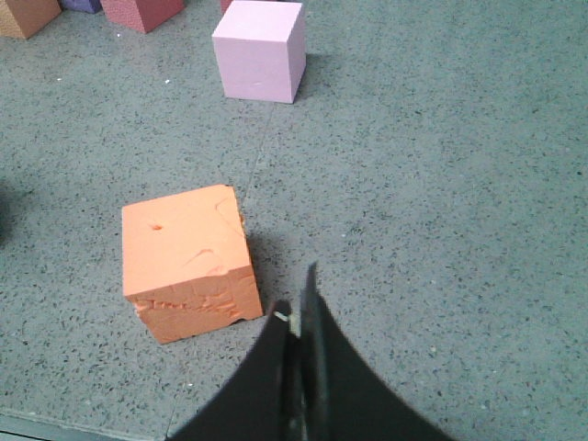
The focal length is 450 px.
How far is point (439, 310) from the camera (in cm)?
27.0
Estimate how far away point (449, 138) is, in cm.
36.1
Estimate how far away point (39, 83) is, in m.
0.442
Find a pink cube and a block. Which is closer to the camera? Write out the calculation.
Pink cube: pixel (141, 16), depth: about 47.4 cm
Block: pixel (188, 277), depth: about 22.5 cm
Depths: 22.5 < 47.4
Answer: block
